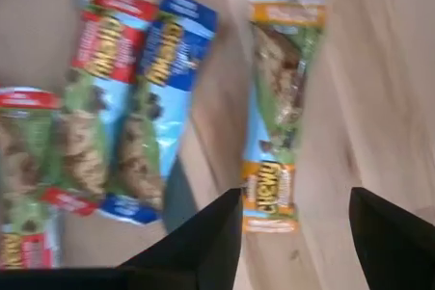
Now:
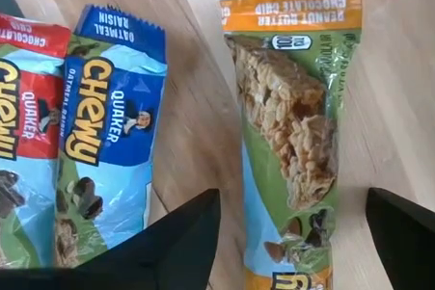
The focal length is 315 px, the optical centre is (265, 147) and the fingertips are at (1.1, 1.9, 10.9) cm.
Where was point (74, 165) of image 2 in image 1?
[150, 85]
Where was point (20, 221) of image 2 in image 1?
[102, 119]
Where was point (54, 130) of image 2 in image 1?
[135, 65]
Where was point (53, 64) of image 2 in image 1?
[144, 24]
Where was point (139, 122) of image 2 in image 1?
[191, 66]
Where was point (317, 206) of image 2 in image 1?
[291, 125]
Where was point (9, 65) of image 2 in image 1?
[117, 21]
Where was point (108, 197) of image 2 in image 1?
[168, 108]
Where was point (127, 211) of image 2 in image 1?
[179, 119]
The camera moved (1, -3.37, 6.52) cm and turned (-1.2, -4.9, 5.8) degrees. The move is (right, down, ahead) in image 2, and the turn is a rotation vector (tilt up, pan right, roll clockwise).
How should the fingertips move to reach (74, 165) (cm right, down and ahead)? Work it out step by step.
In image 1: (150, 85)
Lens distortion: small
With the camera's turn undone = (150, 85) rotated by (1.2, 4.9, -5.8) degrees = (173, 90)
Disparity in x = 173 - 74 = 99 px
Pixels from centre = 173 - 265 = -92 px
Depth = (focal length × move right - pixels from centre × move ahead) / disparity = (315 × 1 - (-92) × 6.52) / 99 = (315 - (-599.84)) / 99 = 914.84 / 99 = 9.2 cm
Right of the camera = (x - centre x) × depth / focal length = (74 - 265) × 9.2 / 315 = -5.6 cm
Down from the camera = (y - centre y) × depth / focal length = (165 - 147) × 9.2 / 315 = 0.5 cm
Offset = (right, down, depth) - fingertips = (-5.6, 0.5, 9.2) - (1.1, 1.9, 10.9) = (-6.7, -1.4, -1.7) cm
Would the fingertips close on that exact spot? no
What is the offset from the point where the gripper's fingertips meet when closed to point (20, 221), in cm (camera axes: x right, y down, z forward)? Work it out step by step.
In image 1: (102, 119)
Lens distortion: small
With the camera's turn undone = (102, 119) rotated by (1.2, 4.9, -5.8) degrees = (132, 128)
Disparity in x = 132 - 20 = 112 px
Pixels from centre = 132 - 265 = -133 px
Depth = (focal length × move right - pixels from centre × move ahead) / disparity = (315 × 1 - (-133) × 6.52) / 112 = (315 - (-867.16)) / 112 = 1182.16 / 112 = 10.6 cm
Right of the camera = (x - centre x) × depth / focal length = (20 - 265) × 10.6 / 315 = -8.2 cm
Down from the camera = (y - centre y) × depth / focal length = (221 - 147) × 10.6 / 315 = 2.5 cm
Offset = (right, down, depth) - fingertips = (-8.2, 2.5, 10.6) - (1.1, 1.9, 10.9) = (-9.3, 0.6, -0.3) cm
Would the fingertips close on that exact spot? no
